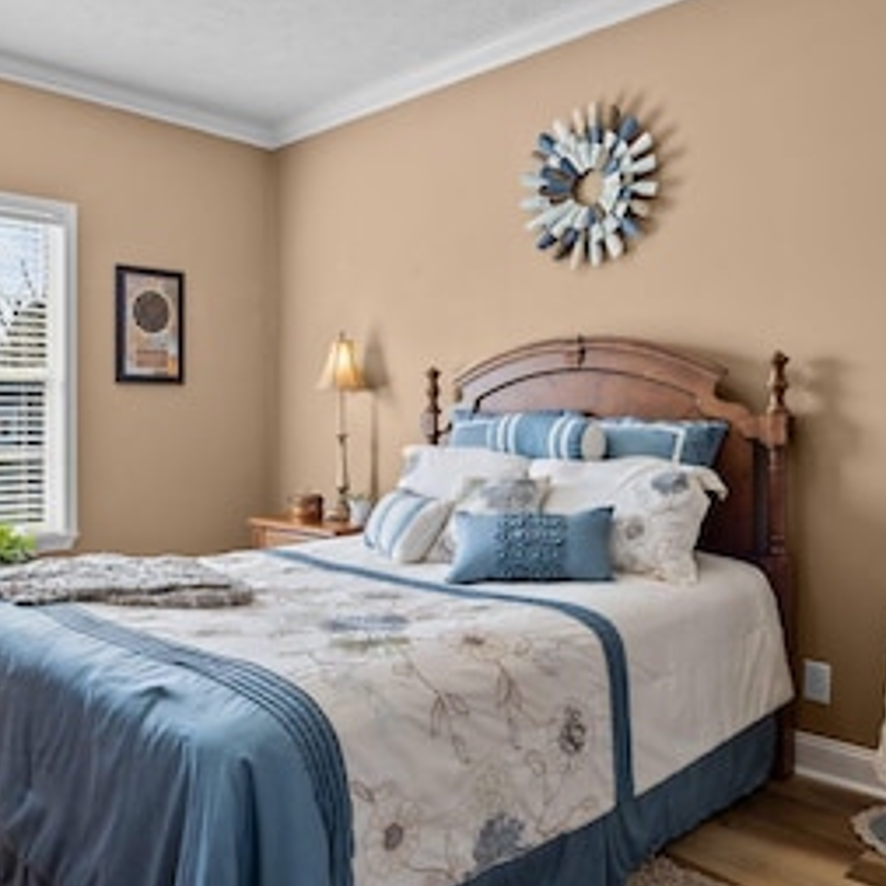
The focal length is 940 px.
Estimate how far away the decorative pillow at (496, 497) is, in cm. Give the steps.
Opposite edges: (428, 555), (549, 485)
Real span ≈ 45.2 cm
Span in the image = √((549 − 428)² + (555 − 485)²) = 140 px
Distance = focal length × real span ÷ span in the image = 940 × 45.2 ÷ 140 = 303.5 cm
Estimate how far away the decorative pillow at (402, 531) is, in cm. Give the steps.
Opposite edges: (429, 495), (395, 564)
Real span ≈ 26.2 cm
Span in the image = √((429 − 395)² + (564 − 495)²) = 77 px
Distance = focal length × real span ÷ span in the image = 940 × 26.2 ÷ 77 = 319.8 cm
